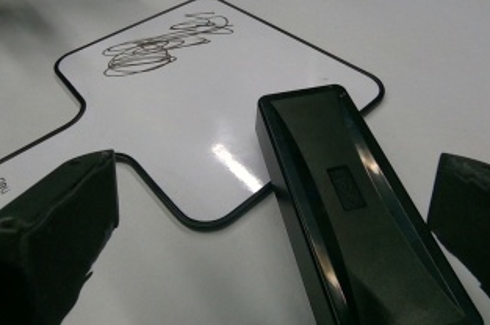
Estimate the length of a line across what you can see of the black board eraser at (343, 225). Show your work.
True size ≈ 5.2 cm
Endpoints: (295, 255), (404, 190)
Apparent size = sqrt((404 - 295)^2 + (255 - 190)^2) = 127 px
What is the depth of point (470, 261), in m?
0.078
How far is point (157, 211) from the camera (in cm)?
17.5
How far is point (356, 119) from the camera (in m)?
0.167
